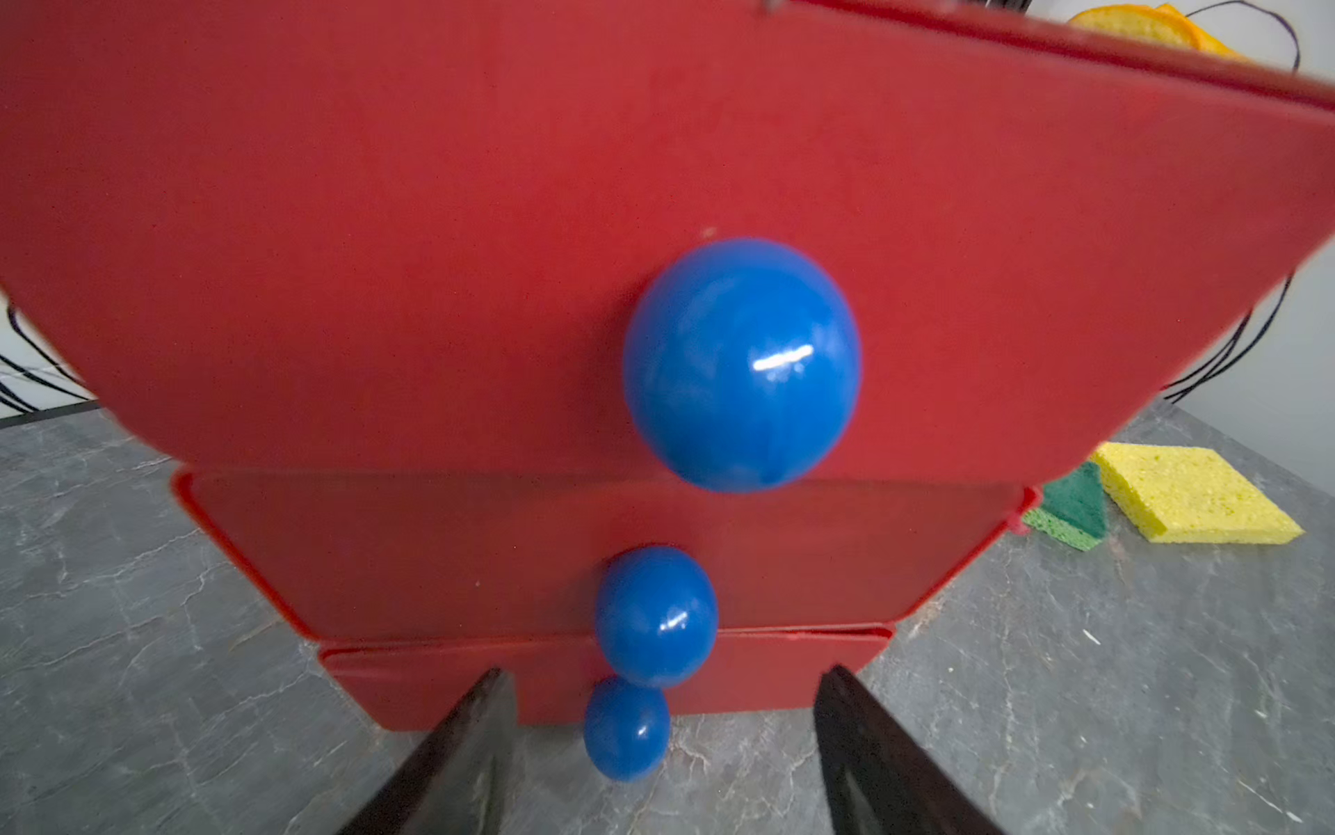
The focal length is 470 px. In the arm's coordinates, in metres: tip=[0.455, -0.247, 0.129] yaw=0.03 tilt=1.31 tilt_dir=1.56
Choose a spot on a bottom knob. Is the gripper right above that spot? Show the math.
Bottom knob: pixel (626, 726)
Going straight down, the gripper lands at: (663, 685)
Error right in the image ≈ -0.002 m
Error up in the image ≈ 0.012 m, after correcting for the viewing angle (in raw pixels, the point is below the landing spot)
Image right, in the arm's axes = (cos(yaw), sin(yaw)) = (cos(0.03), sin(0.03)) = (1.000, 0.030)
Image up, in the arm's axes = (-sin(yaw), cos(yaw)) = (-0.030, 1.000)
Move = error right × image right + error up × image up = -0.002 × (1.000, 0.030) + 0.012 × (-0.030, 1.000) = (-0.002, 0.012) m
Goal = tip + move = (0.455, -0.247) + (-0.002, 0.012) = (0.453, -0.235) m
Distance to move = √((-0.002)² + 0.012²) = 0.012 m
Lined up (within 0.02 m)? 0.012 < 0.02, so yes
